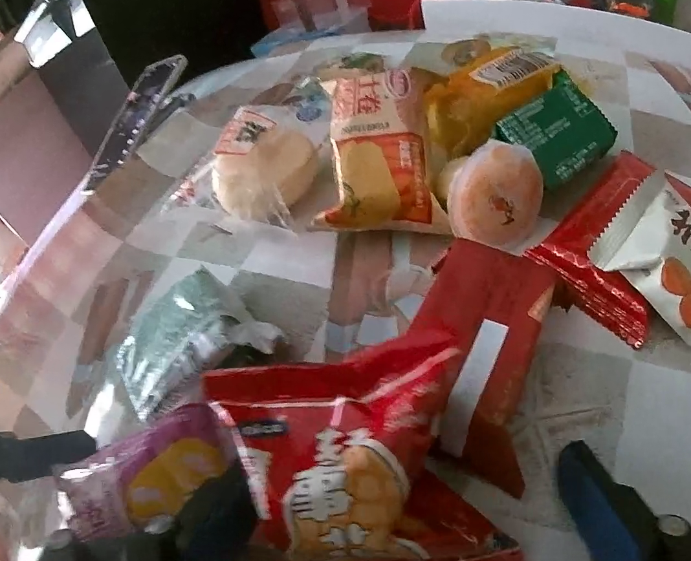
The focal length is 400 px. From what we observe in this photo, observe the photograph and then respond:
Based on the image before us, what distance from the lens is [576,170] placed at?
0.522 ft

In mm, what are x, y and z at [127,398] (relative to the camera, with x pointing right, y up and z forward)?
(-116, -56, 179)

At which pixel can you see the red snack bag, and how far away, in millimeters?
(355, 458), 87 millimeters

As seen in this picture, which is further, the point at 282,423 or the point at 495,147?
the point at 495,147

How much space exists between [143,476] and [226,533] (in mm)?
41

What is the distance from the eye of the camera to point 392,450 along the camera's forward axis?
0.292 feet

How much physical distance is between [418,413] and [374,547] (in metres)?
0.037

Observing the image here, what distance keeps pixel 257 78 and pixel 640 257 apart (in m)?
0.389

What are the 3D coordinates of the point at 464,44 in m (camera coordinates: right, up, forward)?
(0.093, 0.212, 0.297)

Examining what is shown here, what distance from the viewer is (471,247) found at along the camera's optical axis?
0.455ft

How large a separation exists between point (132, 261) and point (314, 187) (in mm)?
136

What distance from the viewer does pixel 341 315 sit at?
0.549 ft

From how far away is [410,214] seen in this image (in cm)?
16.5

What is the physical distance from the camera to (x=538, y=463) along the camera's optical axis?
0.107 m

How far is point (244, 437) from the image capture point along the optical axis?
9.3cm

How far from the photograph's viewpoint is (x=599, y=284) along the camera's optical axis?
5.09 inches

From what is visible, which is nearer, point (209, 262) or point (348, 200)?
point (348, 200)
